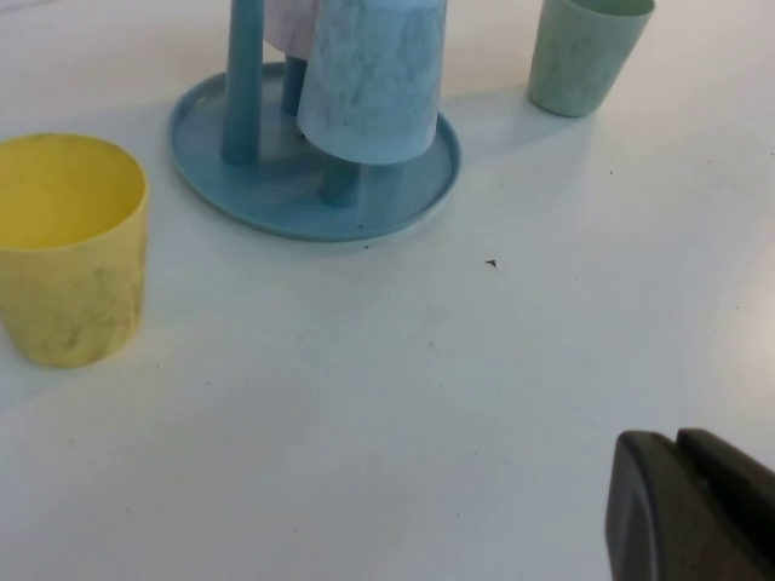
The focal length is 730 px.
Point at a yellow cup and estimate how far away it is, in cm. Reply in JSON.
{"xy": [65, 247], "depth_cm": 27.3}
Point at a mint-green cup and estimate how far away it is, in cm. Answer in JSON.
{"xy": [585, 55], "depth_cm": 52.1}
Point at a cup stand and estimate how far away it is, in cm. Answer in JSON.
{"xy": [400, 199], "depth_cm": 46.2}
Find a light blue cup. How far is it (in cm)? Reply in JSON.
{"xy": [369, 78], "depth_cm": 35.3}
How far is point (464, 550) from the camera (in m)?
0.305
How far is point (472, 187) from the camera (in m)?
0.488
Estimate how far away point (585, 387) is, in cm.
37.7
